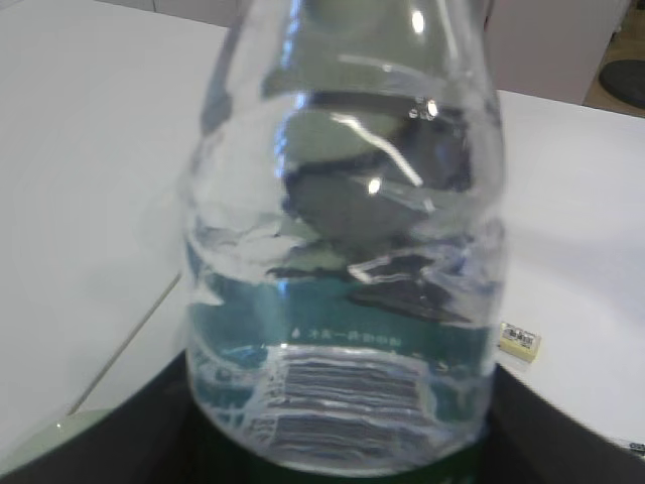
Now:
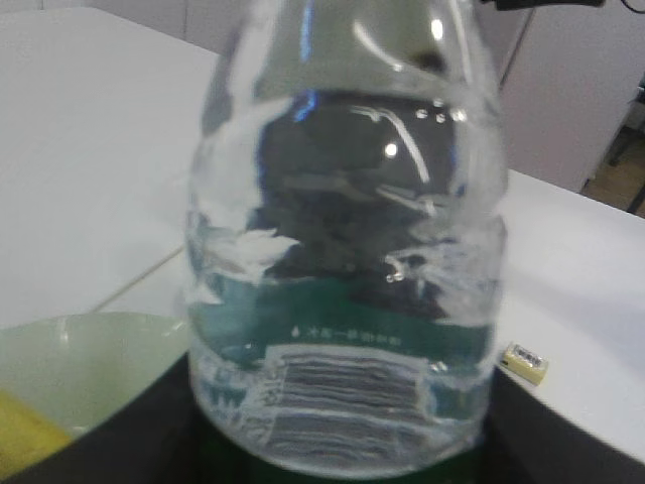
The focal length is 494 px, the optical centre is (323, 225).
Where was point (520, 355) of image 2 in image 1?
[512, 336]
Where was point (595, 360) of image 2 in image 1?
[592, 319]
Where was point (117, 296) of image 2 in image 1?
[115, 356]
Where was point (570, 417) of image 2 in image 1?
[565, 393]
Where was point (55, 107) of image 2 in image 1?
[22, 137]
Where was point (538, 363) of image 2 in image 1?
[530, 342]
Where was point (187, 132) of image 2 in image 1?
[158, 133]
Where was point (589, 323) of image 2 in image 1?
[587, 274]
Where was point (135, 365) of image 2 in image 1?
hidden
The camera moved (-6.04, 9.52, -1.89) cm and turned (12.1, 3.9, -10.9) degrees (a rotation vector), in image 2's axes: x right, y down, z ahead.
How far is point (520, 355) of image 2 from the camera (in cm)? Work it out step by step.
In image 1: (512, 336)
Lens distortion: small
Without the rotation = (512, 336) rotated by (-12.1, -3.9, 10.9) degrees = (452, 482)
Parallax in y = 482 - 355 = 127 px
Pixels from centre = 482 - 225 = 257 px
Depth = (focal length · move down - pixels from centre · move ahead) / parallax = (494 · 9.52 - 257 · (-1.89)) / 127 = (4702.88 - (-485.73)) / 127 = 5188.61 / 127 = 40.9 cm
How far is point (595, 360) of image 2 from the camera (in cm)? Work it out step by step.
In image 1: (592, 319)
Lens distortion: small
Without the rotation = (592, 319) rotated by (-12.1, -3.9, 10.9) degrees = (535, 477)
Parallax in y = 477 - 360 = 117 px
Pixels from centre = 477 - 225 = 252 px
Depth = (focal length · move down - pixels from centre · move ahead) / parallax = (494 · 9.52 - 252 · (-1.89)) / 117 = (4702.88 - (-476.28)) / 117 = 5179.16 / 117 = 44.3 cm
